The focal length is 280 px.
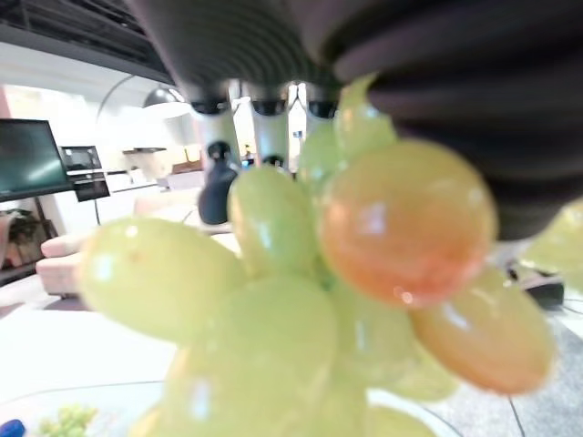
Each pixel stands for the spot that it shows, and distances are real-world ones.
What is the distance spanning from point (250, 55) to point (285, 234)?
39mm

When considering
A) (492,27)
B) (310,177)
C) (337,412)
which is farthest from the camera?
(310,177)

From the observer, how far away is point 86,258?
0.055 meters

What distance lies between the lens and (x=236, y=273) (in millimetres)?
63

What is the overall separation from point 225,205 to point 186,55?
2.02 inches

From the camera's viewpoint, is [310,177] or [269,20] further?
[310,177]

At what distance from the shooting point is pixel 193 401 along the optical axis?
0.155ft

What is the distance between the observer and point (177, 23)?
5.4cm

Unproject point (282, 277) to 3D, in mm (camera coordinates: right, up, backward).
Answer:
(-3, -9, -61)

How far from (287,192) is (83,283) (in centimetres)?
4.6

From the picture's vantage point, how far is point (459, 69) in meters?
0.038

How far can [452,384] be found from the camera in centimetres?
6.0

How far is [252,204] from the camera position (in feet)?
0.219

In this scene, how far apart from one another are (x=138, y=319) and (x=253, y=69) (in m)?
0.059

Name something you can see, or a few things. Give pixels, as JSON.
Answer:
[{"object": "grapes", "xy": [272, 328]}]

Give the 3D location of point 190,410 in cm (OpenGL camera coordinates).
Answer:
(-1.8, -2.9, -4.7)

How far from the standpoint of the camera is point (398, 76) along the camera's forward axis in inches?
1.77
